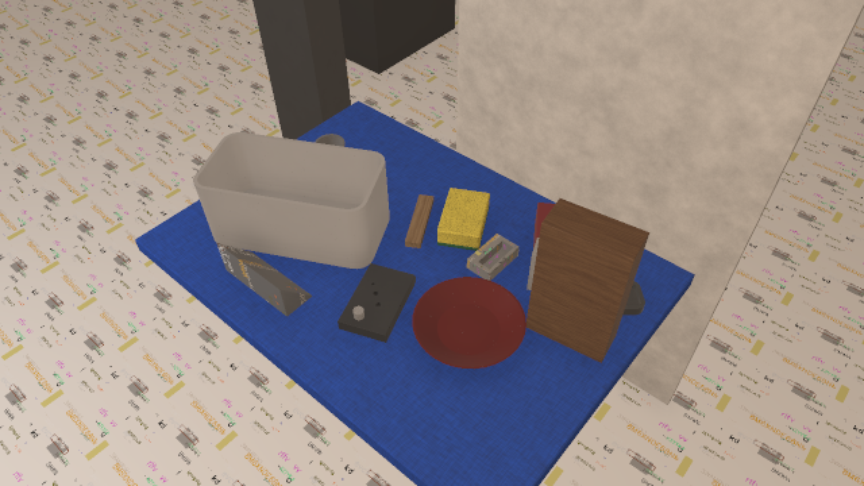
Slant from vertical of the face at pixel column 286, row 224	0°
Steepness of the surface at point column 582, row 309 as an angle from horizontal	90°
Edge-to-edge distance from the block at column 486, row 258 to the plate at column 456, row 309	16 mm
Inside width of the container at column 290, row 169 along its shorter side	128 mm
